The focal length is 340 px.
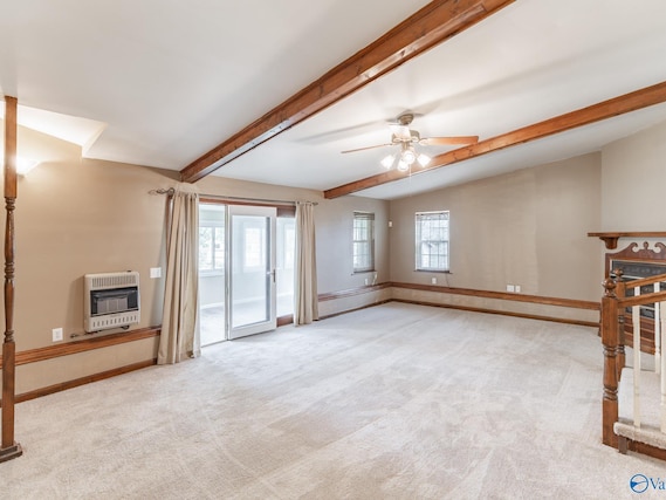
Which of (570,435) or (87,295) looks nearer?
(570,435)

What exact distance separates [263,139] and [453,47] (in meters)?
1.83

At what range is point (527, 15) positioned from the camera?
2.26 metres

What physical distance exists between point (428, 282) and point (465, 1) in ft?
21.5

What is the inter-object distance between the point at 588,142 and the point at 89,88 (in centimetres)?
633

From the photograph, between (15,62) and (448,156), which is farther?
(448,156)

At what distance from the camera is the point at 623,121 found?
444 centimetres

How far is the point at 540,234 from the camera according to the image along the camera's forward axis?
6.47 metres

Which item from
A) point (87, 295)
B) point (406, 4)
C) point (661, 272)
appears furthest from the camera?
point (661, 272)

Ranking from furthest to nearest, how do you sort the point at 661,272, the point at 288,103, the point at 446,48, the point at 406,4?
the point at 661,272 > the point at 288,103 > the point at 446,48 > the point at 406,4

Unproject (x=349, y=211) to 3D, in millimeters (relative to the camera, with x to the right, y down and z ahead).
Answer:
(348, -829, 7346)

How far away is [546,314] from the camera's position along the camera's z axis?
644 centimetres

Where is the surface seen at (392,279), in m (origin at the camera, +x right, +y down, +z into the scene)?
(1.48, 0.73, 8.55)

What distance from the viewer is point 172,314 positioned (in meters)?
4.34

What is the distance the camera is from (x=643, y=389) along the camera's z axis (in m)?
3.02

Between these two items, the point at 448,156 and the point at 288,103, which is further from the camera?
the point at 448,156

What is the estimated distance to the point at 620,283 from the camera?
352 cm

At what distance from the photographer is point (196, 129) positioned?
334 centimetres

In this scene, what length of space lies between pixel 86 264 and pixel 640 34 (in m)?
5.49

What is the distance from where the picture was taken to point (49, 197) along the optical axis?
3.49 metres

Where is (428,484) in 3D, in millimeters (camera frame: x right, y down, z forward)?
(613, 1499, 2197)

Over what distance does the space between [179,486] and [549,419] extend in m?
2.95

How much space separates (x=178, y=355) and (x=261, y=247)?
206 centimetres
